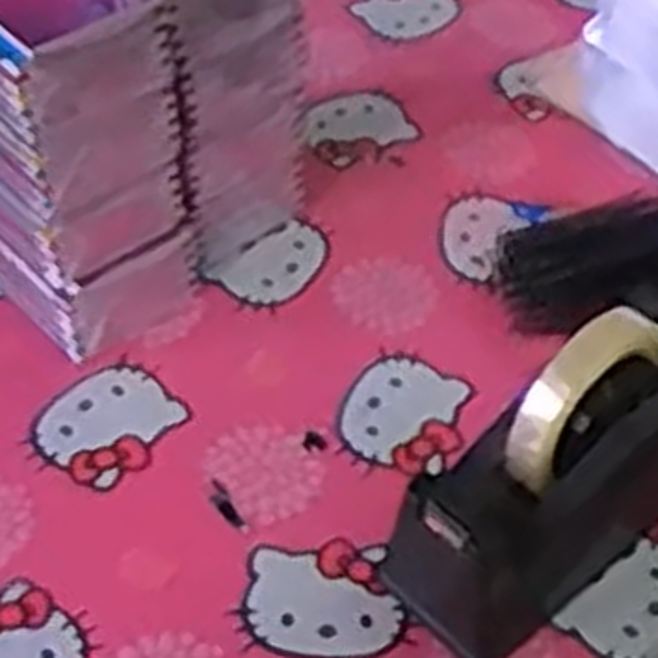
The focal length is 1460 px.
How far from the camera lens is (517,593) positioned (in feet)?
2.44

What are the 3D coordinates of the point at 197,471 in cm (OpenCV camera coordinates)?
(-7.4, 8.1, 84.8)

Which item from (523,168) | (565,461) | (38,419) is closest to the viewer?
(565,461)

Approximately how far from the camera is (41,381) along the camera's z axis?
0.90 metres

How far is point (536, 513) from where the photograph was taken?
737 millimetres

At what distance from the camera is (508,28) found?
3.702 ft

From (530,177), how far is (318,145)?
0.15 meters

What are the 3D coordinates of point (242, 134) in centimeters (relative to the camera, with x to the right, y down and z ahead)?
(-5.3, -12.1, 90.7)

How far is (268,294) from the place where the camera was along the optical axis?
0.94 metres

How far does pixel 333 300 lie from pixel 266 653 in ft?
0.83

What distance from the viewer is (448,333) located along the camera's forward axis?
2.978 ft

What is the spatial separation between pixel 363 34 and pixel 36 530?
1.678 ft

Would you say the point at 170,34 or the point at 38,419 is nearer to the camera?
the point at 170,34

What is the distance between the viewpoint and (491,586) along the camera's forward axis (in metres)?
0.74

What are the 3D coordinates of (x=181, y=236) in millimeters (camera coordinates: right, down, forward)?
(-91, -57, 914)

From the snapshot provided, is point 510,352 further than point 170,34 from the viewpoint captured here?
Yes

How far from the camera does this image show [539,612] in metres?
0.75

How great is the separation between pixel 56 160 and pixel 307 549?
0.25m

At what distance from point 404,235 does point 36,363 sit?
253 millimetres

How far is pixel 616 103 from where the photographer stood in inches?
44.13

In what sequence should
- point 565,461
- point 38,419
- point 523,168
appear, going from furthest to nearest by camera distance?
1. point 523,168
2. point 38,419
3. point 565,461

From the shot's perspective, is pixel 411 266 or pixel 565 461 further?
pixel 411 266

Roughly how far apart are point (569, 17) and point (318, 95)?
21.5cm
